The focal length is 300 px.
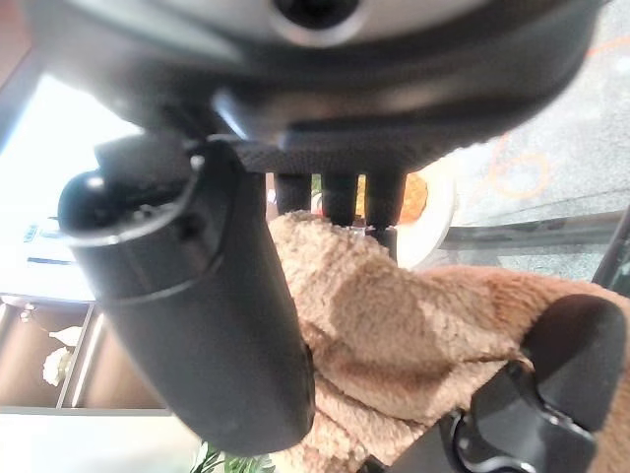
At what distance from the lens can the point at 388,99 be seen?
0.049 m

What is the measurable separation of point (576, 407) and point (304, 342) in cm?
7.1

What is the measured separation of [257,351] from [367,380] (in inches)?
1.69

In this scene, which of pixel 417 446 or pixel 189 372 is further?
pixel 417 446

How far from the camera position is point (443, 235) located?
436 mm

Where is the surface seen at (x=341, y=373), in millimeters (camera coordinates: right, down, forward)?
(9, 39, 92)

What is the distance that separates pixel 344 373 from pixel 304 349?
0.73 inches

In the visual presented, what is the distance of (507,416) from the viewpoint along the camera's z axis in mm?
77

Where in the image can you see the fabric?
(395,334)

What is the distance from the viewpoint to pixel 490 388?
81 mm

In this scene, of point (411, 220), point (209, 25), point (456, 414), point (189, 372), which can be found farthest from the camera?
point (411, 220)

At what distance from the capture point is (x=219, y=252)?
0.169ft

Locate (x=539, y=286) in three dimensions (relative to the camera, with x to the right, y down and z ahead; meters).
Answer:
(0.072, 0.012, 0.094)

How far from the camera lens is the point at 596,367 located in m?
0.076

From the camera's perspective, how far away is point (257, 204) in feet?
0.199

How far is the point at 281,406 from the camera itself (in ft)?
0.244

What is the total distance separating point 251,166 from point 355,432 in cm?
8.4

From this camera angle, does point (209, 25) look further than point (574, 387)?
No
